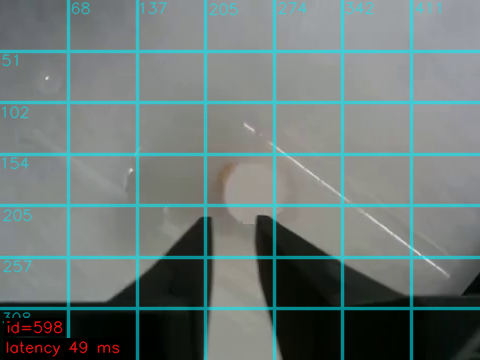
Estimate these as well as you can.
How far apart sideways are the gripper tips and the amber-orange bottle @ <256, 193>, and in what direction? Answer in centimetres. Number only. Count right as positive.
+1.0
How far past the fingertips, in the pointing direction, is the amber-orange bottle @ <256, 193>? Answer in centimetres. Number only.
3.1
